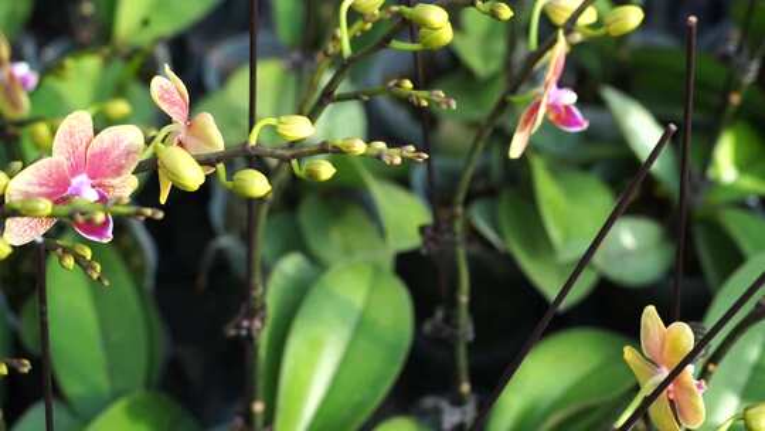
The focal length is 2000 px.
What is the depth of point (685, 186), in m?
0.84
